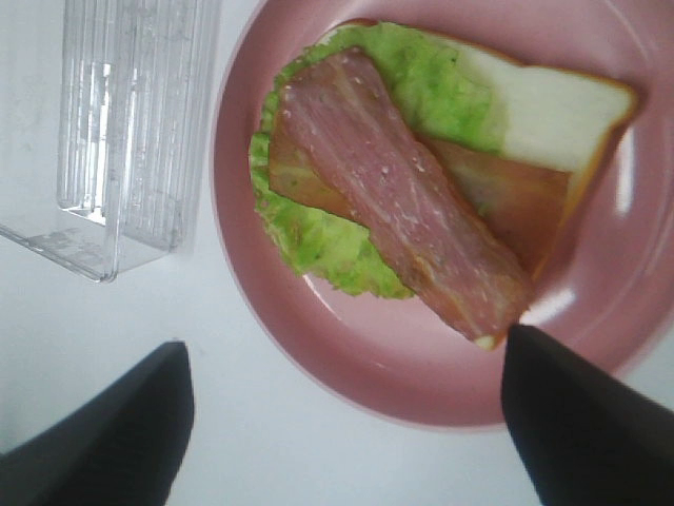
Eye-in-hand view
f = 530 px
Input: Vertically, in the gripper's view, how far is the pink plate at pixel (421, 395) from the jaws' center line? [centimeters] Digits only. Positive means down.
Output: 7.6
Input: Teleop check — nudging the hand 6cm forward, would it still be short of the pink plate at pixel (421, 395)?
Output: Yes
Input: Is the pink plate at pixel (421, 395) on the left or right of the gripper as seen in the photo?
Output: right
